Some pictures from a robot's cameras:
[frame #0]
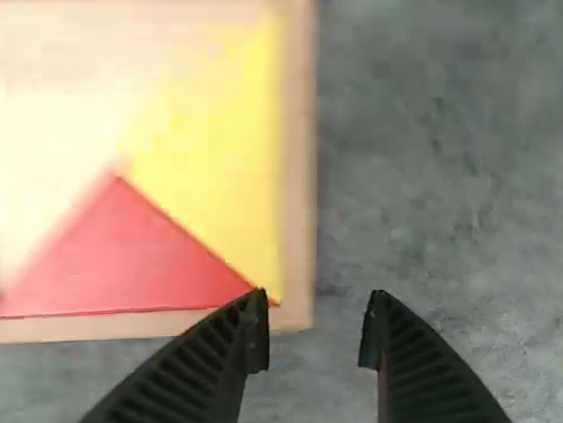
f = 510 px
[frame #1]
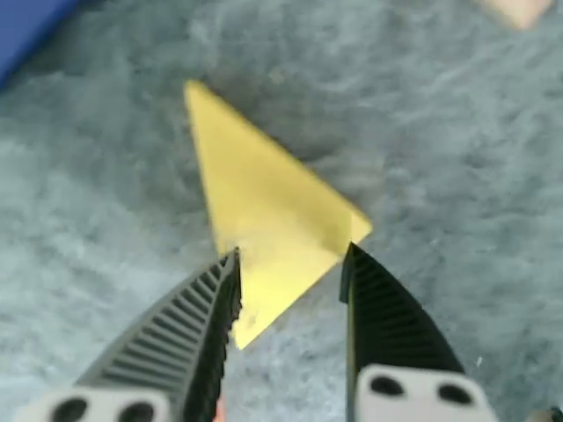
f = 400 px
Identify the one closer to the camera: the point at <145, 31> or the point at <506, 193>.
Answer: The point at <145, 31>
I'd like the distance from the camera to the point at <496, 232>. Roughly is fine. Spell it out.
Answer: Fourteen centimetres
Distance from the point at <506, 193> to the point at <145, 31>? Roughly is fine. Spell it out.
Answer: Twelve centimetres
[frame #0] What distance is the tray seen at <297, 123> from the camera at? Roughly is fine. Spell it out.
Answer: Seventeen centimetres
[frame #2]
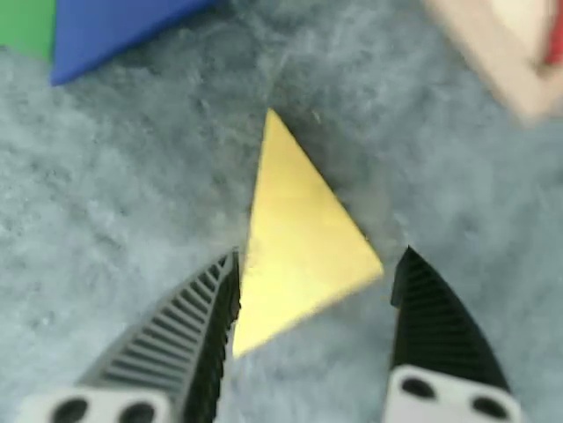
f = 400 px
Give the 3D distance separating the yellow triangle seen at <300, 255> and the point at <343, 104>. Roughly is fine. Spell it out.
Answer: Six centimetres
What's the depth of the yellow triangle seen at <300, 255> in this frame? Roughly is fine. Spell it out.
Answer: Fifteen centimetres
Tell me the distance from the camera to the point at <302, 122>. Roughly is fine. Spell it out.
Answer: Thirteen centimetres
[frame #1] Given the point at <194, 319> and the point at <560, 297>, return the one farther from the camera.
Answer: The point at <560, 297>
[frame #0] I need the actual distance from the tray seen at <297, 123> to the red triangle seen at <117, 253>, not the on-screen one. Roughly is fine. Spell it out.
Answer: Eight centimetres
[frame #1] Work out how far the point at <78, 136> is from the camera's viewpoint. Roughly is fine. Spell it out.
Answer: Twelve centimetres
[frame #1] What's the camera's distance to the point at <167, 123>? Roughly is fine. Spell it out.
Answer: Twelve centimetres
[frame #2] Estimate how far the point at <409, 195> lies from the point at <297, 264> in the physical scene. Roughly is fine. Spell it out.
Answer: Five centimetres
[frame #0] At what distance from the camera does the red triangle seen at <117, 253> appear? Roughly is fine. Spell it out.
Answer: Eighteen centimetres
